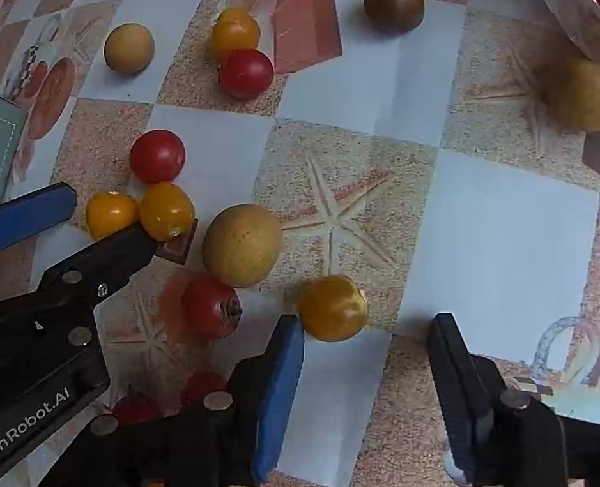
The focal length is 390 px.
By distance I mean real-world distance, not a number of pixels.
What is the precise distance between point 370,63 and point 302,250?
7.6 centimetres

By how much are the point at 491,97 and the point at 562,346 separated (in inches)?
3.71

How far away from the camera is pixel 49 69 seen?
0.662 feet

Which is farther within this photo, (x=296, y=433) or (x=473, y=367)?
(x=296, y=433)

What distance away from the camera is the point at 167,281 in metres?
0.156

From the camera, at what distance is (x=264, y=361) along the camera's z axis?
0.098m

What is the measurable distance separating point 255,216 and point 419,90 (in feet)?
0.245

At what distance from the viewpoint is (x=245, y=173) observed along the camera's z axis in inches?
5.87

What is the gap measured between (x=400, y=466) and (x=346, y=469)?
2.0cm

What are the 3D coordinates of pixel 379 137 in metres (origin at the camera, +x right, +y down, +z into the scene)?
(0.028, -0.038, 0.135)

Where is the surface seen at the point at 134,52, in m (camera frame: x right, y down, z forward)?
(-0.080, -0.086, 0.156)

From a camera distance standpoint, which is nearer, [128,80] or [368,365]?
[368,365]

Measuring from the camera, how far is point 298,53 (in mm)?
148

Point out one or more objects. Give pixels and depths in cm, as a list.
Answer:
- yellow tomato [333,306]: 11.8 cm
- tan fruit [580,92]: 9.6 cm
- dark brownish tomato [393,6]: 12.1 cm

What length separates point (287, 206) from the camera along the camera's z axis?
0.143 metres

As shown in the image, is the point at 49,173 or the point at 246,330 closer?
the point at 246,330

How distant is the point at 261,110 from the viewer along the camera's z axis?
150 millimetres

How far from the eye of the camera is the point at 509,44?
12.3 cm
